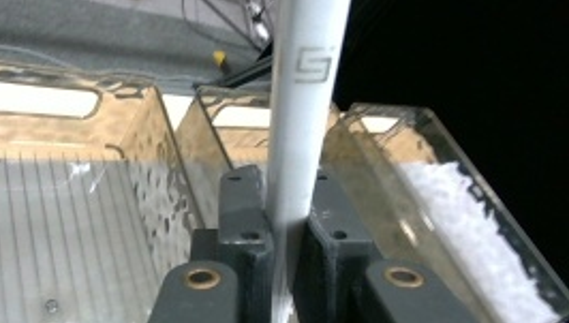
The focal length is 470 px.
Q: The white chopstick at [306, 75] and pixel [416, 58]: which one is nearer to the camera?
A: white chopstick at [306, 75]
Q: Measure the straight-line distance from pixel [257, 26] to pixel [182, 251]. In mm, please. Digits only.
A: 1821
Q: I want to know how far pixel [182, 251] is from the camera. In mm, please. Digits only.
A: 293
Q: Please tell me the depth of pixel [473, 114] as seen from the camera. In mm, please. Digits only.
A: 1304
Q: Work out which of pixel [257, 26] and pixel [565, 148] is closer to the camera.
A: pixel [565, 148]
